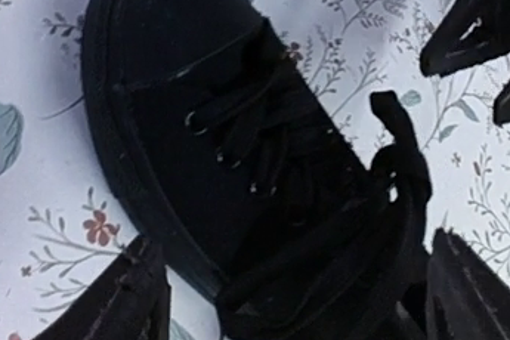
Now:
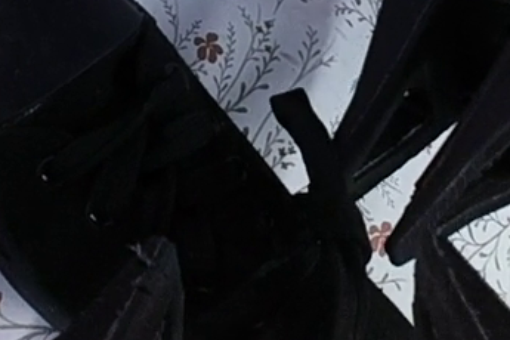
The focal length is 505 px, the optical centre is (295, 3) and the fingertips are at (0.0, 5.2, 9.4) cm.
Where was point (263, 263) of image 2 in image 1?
[347, 201]
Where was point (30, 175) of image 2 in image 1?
[177, 121]
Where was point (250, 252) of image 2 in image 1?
[337, 194]
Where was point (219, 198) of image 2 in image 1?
[316, 153]
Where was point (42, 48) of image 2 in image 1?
[193, 27]
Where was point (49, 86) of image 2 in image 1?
[197, 56]
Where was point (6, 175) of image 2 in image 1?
[158, 119]
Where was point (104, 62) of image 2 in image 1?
[237, 44]
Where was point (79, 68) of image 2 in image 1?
[219, 46]
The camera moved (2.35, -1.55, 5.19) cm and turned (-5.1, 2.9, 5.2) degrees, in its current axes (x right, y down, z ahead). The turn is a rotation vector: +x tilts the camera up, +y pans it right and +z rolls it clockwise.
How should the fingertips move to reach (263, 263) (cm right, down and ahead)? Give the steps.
Match in image 1: (347, 201)
Lens distortion: too large to triangulate
Estimated depth ≈ 12.1 cm
Right of the camera ≈ -0.8 cm
Down from the camera ≈ 6.9 cm
From the fingertips = (right, down, depth) - fingertips = (-0.8, 6.9, 12.1) - (0.0, 5.2, 9.4) = (-0.8, 1.7, 2.7) cm
Between the fingers? no
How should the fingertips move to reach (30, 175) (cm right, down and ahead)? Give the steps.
Match in image 1: (177, 121)
Lens distortion: too large to triangulate
Estimated depth ≈ 11.3 cm
Right of the camera ≈ -6.9 cm
Down from the camera ≈ 4.4 cm
From the fingertips = (right, down, depth) - fingertips = (-6.9, 4.4, 11.3) - (0.0, 5.2, 9.4) = (-6.9, -0.8, 1.9) cm
Between the fingers? no
